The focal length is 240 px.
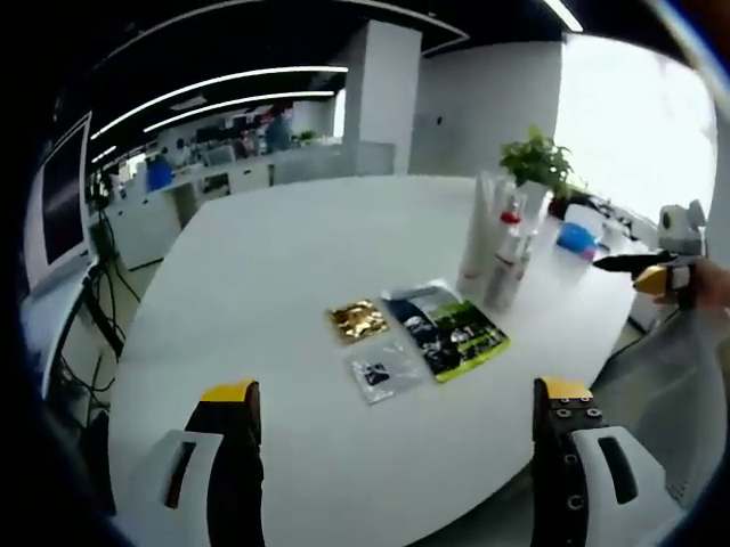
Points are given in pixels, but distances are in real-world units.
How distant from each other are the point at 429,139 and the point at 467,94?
0.902 metres

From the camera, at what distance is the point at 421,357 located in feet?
0.850

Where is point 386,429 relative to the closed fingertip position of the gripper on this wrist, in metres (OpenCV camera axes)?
(0.000, 0.084, 0.064)

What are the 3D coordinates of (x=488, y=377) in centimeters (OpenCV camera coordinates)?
(11.1, 10.8, 23.7)

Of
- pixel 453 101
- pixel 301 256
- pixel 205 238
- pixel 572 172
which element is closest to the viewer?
pixel 301 256

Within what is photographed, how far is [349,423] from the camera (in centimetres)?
19.1

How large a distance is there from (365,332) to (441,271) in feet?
0.623

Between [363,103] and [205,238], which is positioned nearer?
[205,238]

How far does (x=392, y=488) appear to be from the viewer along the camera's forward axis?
14.1 centimetres

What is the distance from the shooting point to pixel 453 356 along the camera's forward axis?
0.259 meters

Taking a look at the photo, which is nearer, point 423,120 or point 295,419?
point 295,419

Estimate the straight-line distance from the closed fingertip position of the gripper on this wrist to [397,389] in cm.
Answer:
11.7

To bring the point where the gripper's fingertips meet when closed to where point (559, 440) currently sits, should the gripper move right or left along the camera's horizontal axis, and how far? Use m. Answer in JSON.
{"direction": "right", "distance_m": 0.058}

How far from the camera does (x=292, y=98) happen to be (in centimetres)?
377.5

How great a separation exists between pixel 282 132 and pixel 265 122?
102.8 cm

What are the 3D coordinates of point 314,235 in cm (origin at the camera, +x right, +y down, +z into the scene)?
(-16.3, -9.8, 50.6)

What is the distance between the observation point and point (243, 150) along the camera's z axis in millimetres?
3063

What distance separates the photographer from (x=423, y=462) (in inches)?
6.38

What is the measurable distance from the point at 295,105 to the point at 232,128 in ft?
4.822

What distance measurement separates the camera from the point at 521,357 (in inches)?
10.21

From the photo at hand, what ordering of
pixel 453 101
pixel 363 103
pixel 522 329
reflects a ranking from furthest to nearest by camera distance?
pixel 453 101
pixel 363 103
pixel 522 329

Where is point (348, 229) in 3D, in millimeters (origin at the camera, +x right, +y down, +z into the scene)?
(-92, -116, 539)

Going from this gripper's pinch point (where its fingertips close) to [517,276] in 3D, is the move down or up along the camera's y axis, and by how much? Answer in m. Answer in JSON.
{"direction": "up", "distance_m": 0.056}

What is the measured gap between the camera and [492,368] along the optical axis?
9.73 inches

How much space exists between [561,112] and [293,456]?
9.191 feet

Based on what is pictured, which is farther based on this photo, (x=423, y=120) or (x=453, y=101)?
(x=423, y=120)

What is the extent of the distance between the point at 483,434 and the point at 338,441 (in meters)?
0.133
